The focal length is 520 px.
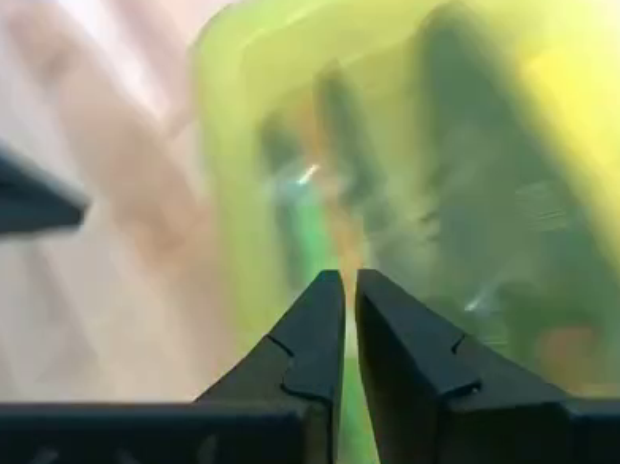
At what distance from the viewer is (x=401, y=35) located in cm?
21.7

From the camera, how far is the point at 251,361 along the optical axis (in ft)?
0.225

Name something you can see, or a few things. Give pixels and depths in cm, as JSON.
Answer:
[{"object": "lid", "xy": [344, 179], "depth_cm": 21.3}]

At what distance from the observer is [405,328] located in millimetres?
77

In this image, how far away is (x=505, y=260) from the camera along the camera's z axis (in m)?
0.184

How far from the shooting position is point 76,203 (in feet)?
0.659

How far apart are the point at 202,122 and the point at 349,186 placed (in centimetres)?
8.4

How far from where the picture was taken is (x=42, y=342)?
0.845 feet

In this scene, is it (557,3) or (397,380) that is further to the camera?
(557,3)

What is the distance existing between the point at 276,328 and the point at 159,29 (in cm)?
24.0

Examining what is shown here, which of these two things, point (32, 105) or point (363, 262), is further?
point (32, 105)

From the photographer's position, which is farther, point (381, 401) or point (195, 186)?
point (195, 186)

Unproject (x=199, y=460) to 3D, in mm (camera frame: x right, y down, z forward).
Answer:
(-8, 16, 36)

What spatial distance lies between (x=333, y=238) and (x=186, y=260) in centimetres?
7.1

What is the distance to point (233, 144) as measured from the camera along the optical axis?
23.7 cm

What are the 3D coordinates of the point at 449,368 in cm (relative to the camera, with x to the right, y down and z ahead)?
(1.8, 1.7, 6.5)

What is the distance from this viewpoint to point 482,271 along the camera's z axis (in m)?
0.186

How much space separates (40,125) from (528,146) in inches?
10.14
